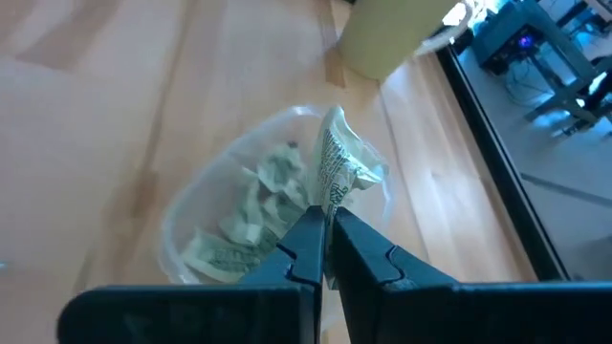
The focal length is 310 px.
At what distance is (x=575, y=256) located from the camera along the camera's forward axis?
184.7 centimetres

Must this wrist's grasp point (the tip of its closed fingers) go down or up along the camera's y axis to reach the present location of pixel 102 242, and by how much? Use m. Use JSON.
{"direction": "down", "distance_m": 0.019}

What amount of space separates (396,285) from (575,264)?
7.874ft

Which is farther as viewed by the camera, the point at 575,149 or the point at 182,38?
the point at 575,149

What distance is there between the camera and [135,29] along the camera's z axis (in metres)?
0.251

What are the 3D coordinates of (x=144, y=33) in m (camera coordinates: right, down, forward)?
(-0.129, -0.111, 0.252)

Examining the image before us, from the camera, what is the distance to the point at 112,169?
0.183m

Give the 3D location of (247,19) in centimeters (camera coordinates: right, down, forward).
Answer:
(-5.9, -15.7, 32.3)

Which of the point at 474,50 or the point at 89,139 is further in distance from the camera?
the point at 474,50

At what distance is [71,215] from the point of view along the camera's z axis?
0.161m

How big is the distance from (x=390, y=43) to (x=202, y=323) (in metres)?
0.339

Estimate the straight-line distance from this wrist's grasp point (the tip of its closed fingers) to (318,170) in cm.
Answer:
2.1

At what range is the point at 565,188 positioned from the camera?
2284 mm

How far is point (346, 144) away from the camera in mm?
118

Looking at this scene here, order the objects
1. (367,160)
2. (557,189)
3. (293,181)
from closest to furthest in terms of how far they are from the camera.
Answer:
(367,160)
(293,181)
(557,189)

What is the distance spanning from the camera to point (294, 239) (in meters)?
0.079

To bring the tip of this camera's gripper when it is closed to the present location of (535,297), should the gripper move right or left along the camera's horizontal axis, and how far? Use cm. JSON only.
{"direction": "right", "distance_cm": 1.6}

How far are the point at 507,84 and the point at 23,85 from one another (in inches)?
139.61

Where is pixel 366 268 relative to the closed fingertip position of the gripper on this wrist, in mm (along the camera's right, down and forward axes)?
(3, 3, -40)

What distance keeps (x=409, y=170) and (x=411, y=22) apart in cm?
14.3

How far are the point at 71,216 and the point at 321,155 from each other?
0.139 metres

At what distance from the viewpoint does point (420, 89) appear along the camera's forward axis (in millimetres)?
398

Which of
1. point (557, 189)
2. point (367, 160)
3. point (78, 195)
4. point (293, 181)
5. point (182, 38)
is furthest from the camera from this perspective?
point (557, 189)

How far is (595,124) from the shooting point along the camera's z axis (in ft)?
10.025

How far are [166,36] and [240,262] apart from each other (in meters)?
0.203

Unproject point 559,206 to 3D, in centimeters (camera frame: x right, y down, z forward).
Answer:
(174.4, 24.9, 210.3)
